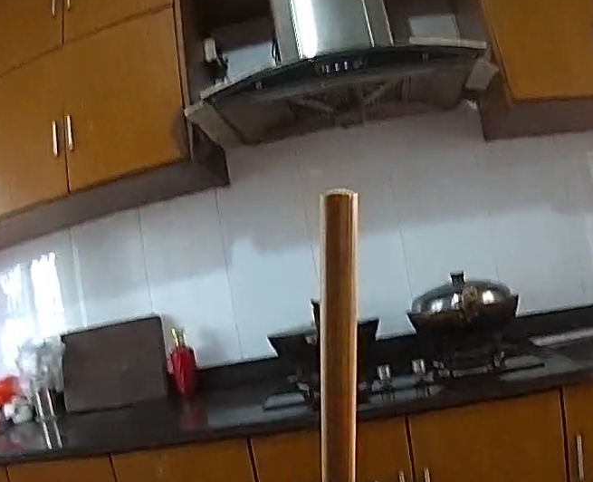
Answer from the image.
(1) Do you think the spot at pixel [562, 130] or the spot at pixel [51, 449] is closer to the camera?
Options: the spot at pixel [562, 130] | the spot at pixel [51, 449]
Solution: the spot at pixel [51, 449]
(2) Would you say the spot at pixel [233, 425] is behind the spot at pixel [124, 34], depth-wise, from the camera's view?
Options: No | Yes
Solution: No
(3) Of the spot at pixel [422, 349] and the spot at pixel [199, 43], is the latter farther from the camera?
Options: No | Yes
Solution: Yes
(4) How far away from the viewer does the spot at pixel [319, 385] sit?
Options: 5 ft | 11 ft
Solution: 5 ft
